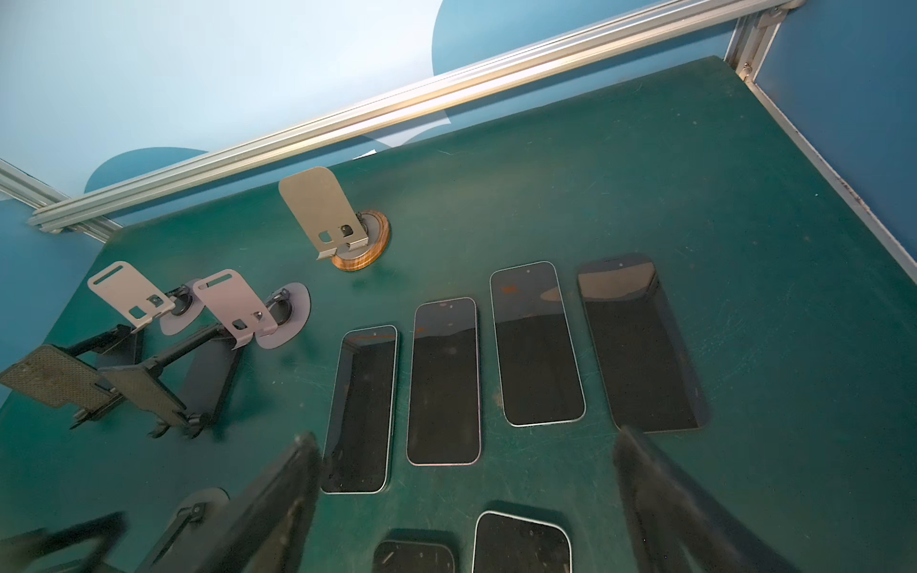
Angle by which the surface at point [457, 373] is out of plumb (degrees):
90
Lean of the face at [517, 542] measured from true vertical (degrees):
89
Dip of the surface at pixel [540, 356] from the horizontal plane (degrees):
2
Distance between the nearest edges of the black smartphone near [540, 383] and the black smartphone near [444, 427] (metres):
0.017
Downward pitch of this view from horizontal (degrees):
57
